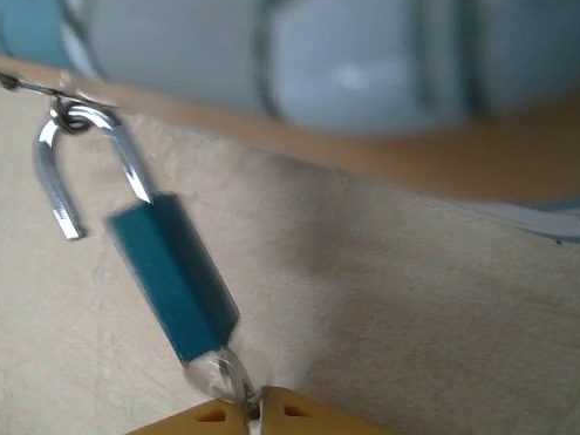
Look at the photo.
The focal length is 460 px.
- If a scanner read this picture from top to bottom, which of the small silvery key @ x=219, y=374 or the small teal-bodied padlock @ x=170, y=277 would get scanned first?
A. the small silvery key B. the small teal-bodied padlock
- B
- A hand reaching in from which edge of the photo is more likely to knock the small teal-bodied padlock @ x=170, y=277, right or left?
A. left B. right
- A
